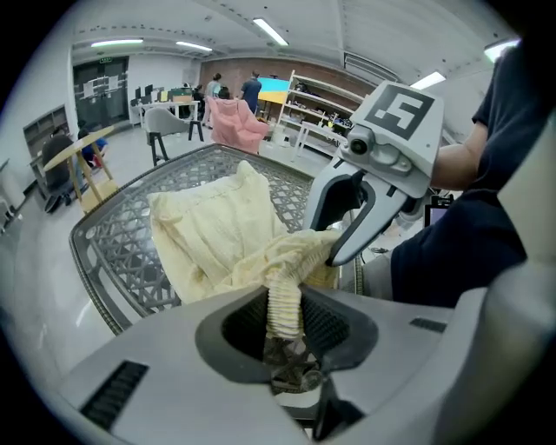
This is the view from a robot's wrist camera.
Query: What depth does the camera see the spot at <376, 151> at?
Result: 4.0 in
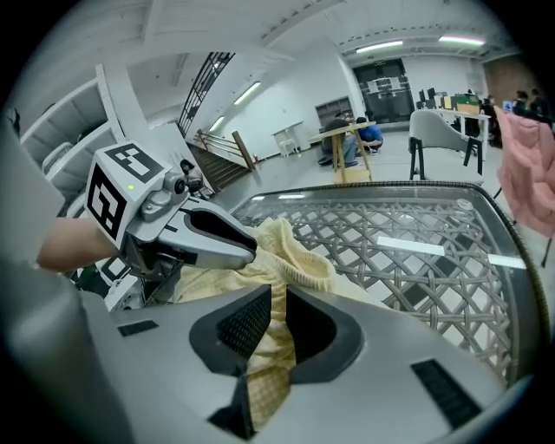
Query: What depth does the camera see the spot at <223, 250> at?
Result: 5.0 in
